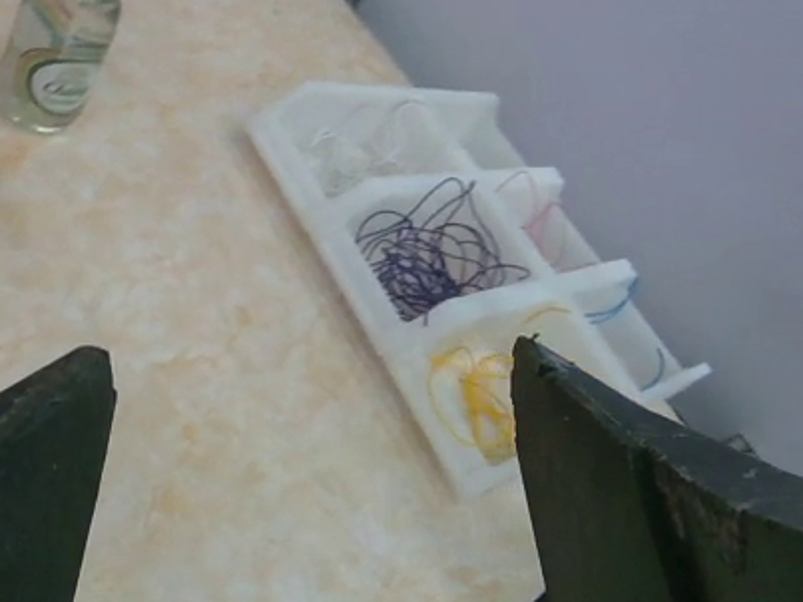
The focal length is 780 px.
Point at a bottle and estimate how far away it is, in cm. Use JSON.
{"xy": [68, 12], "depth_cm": 51.5}
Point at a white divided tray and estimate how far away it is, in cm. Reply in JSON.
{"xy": [353, 152], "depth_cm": 76.7}
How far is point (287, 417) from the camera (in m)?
0.542
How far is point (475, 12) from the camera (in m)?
0.960
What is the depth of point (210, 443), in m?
0.498
